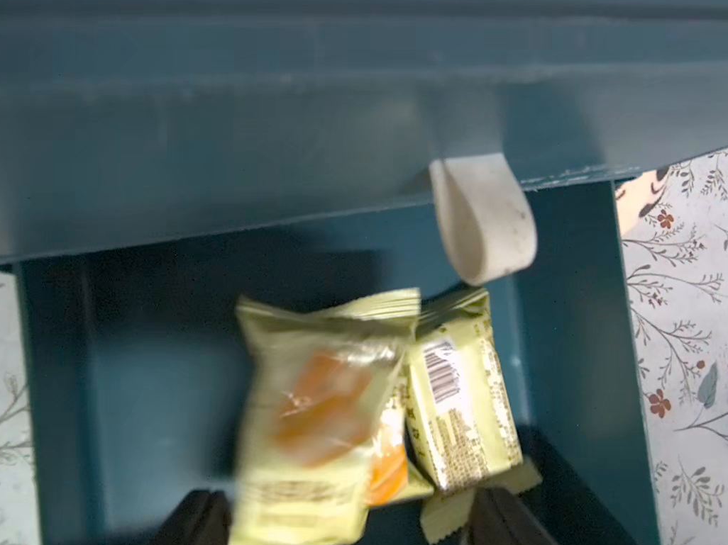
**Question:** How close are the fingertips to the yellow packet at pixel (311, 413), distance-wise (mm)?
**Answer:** Approximately 66mm.

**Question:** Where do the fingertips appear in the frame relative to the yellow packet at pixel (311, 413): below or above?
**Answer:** Below.

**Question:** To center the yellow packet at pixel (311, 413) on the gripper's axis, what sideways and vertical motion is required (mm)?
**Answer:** Left by 16mm, then down by 31mm.

